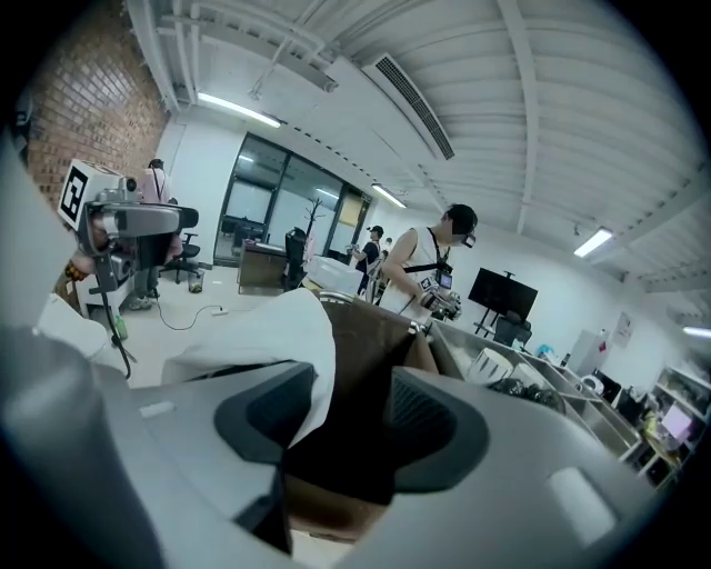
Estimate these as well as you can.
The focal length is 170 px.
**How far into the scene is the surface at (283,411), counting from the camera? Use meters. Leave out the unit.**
0.07

